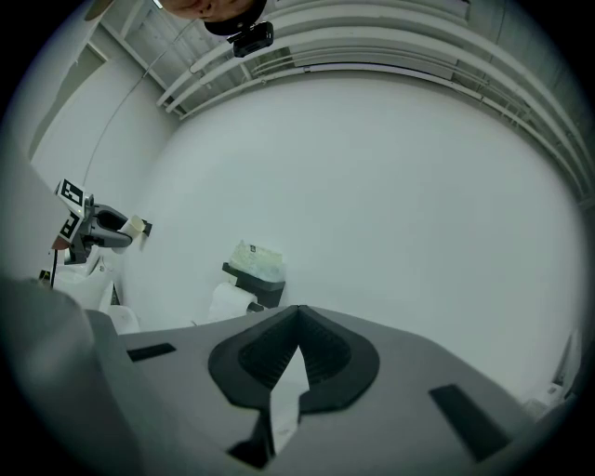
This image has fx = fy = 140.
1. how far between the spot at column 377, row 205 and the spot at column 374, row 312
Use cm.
30.0 centimetres
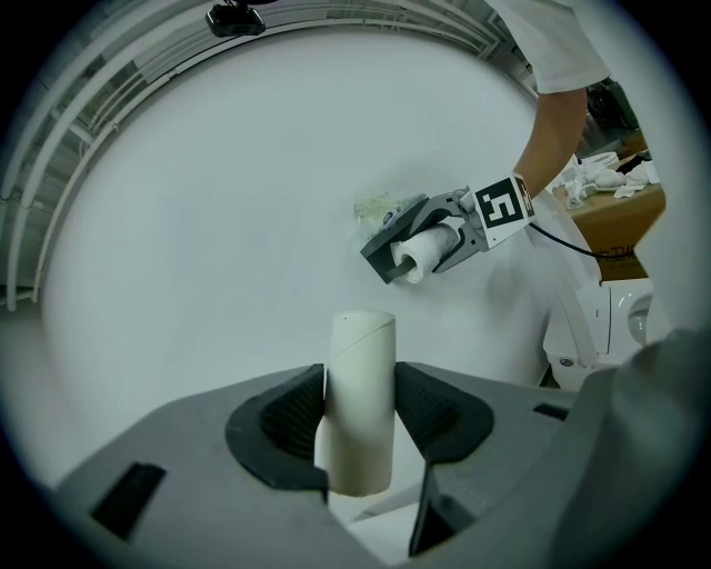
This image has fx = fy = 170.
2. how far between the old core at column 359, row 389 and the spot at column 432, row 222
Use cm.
29.8 centimetres
